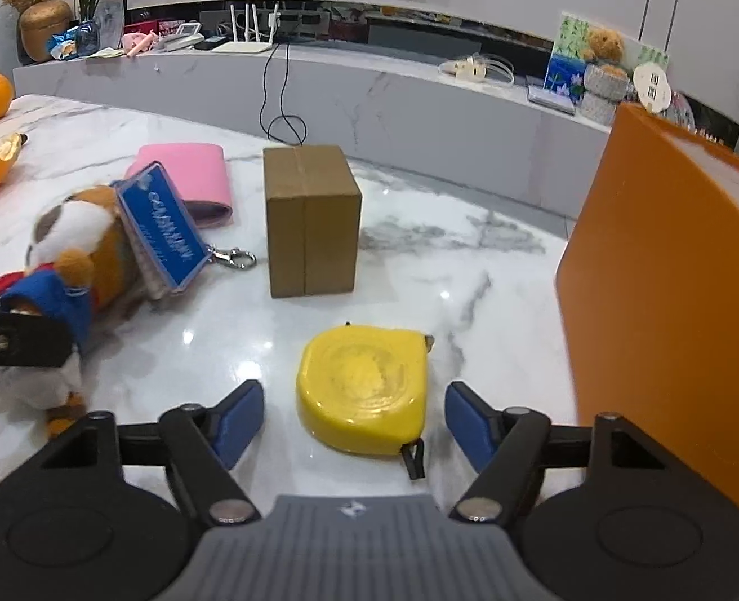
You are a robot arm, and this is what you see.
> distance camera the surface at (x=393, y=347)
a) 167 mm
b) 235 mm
a)
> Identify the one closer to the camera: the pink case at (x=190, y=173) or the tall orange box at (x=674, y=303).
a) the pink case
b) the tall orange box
b)
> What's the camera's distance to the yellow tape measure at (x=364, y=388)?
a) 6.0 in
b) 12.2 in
a)
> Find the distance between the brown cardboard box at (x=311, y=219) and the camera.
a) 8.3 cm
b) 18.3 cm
b)
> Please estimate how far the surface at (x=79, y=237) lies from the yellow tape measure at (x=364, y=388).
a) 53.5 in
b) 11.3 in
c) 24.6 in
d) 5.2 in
d)
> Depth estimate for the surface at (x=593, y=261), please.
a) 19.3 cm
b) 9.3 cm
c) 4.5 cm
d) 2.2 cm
a)
